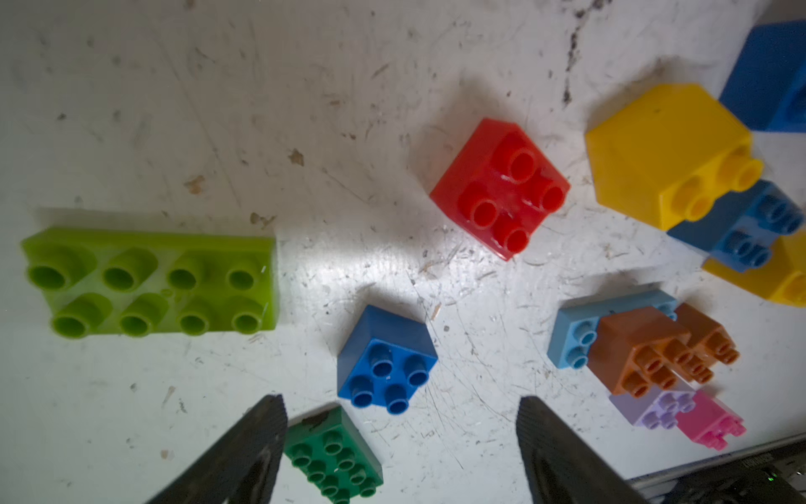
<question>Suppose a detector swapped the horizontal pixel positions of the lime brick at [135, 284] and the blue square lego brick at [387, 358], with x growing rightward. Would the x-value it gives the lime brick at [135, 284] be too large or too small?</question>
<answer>Too large</answer>
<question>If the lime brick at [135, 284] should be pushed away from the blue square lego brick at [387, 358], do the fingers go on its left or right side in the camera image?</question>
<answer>Right</answer>
